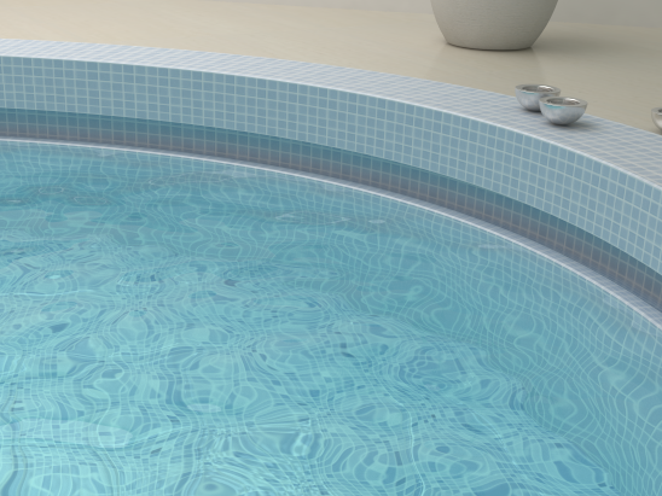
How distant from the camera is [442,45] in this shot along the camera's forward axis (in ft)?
16.5

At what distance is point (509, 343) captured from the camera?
2555 millimetres

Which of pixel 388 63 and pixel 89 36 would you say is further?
pixel 89 36

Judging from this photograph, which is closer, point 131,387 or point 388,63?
point 131,387

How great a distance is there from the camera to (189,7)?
5974 millimetres

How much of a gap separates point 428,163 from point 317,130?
465 mm

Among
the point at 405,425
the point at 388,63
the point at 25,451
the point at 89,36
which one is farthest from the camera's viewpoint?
the point at 89,36

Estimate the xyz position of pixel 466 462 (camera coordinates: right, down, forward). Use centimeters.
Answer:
(26, 41, 204)

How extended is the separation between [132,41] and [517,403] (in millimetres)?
3169

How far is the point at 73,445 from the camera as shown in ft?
6.67

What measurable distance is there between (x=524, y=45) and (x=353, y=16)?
4.02 ft

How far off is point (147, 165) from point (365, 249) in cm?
112

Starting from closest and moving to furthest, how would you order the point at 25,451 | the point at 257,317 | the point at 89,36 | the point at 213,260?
the point at 25,451
the point at 257,317
the point at 213,260
the point at 89,36

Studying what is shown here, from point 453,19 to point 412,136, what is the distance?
1.57 meters

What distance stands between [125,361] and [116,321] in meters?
0.23

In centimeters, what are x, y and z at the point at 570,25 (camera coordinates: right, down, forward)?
(126, -117, 573)

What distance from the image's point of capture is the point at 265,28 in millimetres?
5349

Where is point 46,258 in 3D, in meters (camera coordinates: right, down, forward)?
(-0.80, 0.03, 2.97)

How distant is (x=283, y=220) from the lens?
3359 millimetres

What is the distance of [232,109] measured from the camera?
3860 mm

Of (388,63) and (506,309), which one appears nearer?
(506,309)

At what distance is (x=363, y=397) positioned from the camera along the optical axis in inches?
89.2

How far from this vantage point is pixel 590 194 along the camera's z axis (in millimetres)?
2909
